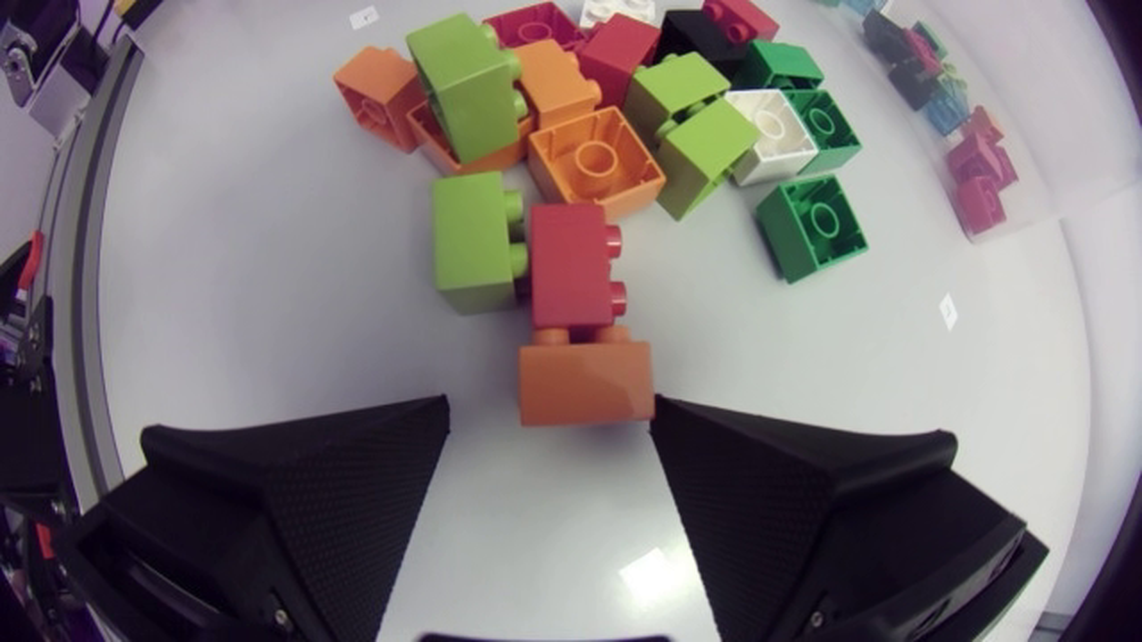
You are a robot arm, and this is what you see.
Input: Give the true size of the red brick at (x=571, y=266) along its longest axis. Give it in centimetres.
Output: Roughly 3.2 centimetres
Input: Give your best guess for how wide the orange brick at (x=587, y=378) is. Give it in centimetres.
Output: Roughly 1.9 centimetres
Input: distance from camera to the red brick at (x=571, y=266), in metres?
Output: Roughly 0.099 metres
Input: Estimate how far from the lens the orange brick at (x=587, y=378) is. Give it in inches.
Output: Roughly 3.7 inches
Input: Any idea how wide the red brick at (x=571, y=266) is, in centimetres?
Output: Roughly 2.0 centimetres
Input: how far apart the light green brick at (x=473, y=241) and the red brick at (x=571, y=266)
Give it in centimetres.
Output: Roughly 2.5 centimetres
